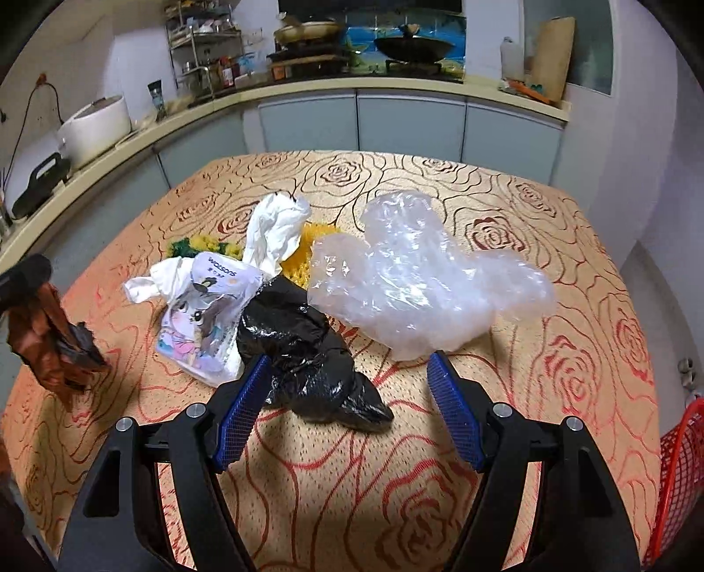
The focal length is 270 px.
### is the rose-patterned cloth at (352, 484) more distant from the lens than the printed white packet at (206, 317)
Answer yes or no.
no

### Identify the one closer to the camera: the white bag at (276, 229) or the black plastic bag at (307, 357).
The black plastic bag is the nearer one.

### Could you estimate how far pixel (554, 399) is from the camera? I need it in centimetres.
It's roughly 11.8 cm from the lens.

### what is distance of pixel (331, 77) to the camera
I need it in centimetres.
71.8 cm or so.

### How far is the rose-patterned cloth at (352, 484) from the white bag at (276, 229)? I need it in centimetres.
14.7 cm

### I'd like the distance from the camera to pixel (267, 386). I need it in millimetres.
109 mm from the camera.

